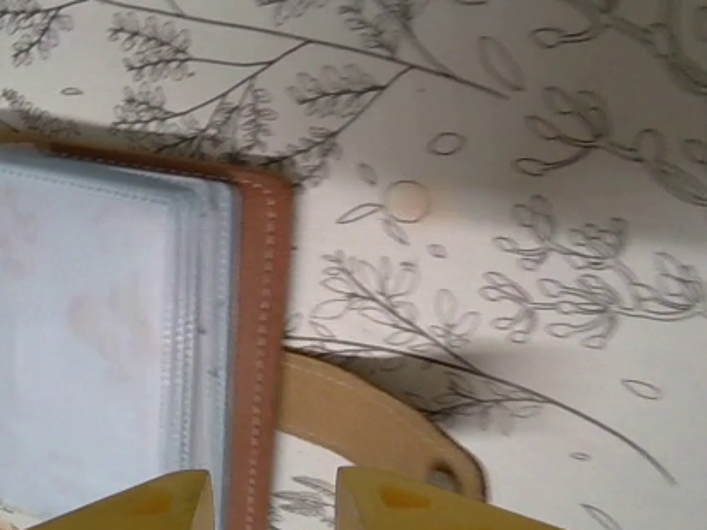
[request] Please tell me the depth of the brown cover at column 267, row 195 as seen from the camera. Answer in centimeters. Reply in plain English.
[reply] Roughly 13.9 cm.
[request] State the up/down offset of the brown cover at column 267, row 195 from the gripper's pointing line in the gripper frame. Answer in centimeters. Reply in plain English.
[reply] Go 2.2 cm up.
